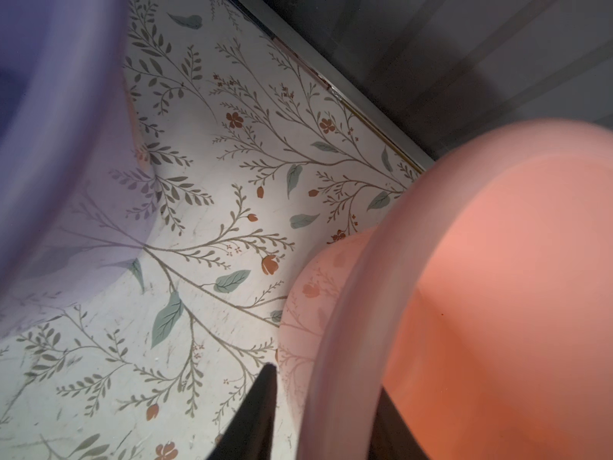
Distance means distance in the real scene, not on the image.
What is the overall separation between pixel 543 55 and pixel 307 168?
203 mm

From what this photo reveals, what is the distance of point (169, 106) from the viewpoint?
8.70 inches

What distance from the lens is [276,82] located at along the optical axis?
255 mm

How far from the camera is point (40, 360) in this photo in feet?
0.58

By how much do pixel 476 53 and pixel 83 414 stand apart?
396mm

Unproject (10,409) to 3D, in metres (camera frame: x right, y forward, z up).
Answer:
(-0.189, 0.170, -0.107)

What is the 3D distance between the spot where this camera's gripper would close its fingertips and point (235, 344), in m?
0.14

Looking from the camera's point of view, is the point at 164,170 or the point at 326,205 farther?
the point at 326,205

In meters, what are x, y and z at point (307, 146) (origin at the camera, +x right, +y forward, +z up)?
(0.002, 0.258, 0.078)

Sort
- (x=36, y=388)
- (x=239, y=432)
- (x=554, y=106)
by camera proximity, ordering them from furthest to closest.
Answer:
(x=554, y=106) → (x=36, y=388) → (x=239, y=432)

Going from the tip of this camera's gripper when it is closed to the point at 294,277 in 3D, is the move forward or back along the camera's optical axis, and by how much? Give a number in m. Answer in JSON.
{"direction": "forward", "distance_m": 0.143}

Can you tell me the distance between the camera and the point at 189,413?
0.20 m

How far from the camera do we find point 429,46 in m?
0.23

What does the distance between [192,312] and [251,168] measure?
12.4cm

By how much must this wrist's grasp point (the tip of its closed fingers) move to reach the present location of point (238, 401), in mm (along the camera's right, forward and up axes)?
(-58, 116, -80)

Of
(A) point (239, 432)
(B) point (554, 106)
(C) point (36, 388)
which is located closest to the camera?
(A) point (239, 432)

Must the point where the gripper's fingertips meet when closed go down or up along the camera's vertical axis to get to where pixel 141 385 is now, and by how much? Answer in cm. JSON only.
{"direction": "down", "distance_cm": 5.6}

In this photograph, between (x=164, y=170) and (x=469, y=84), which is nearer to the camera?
(x=164, y=170)

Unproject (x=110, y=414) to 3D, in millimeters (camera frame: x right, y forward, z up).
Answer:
(-137, 185, -122)

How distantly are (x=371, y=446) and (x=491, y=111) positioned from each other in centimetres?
29.6

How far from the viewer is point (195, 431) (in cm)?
20.0

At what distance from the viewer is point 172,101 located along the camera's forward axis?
22.2cm

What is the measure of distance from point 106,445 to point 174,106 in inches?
9.54

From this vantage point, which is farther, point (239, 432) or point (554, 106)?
point (554, 106)

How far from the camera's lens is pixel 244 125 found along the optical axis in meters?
0.24

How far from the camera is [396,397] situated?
0.20m

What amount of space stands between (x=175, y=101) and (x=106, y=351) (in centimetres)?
18.9
